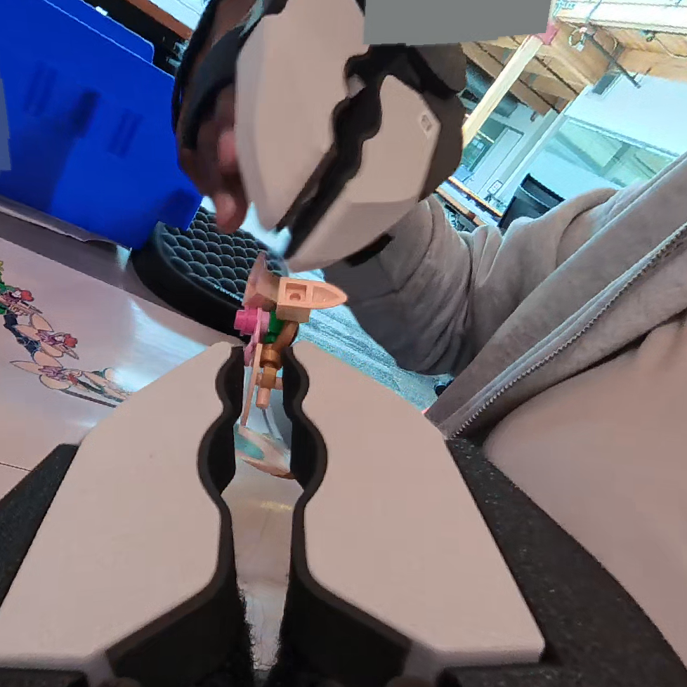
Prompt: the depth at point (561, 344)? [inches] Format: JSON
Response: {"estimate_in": 11.5}

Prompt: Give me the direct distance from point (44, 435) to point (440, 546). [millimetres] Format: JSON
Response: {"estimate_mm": 173}

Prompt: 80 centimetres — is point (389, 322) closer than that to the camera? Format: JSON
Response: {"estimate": true}

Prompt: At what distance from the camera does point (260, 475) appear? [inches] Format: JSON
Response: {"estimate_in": 10.1}

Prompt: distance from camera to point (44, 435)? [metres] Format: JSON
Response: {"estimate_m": 0.196}

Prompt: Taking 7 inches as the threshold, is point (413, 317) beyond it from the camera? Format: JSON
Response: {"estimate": true}

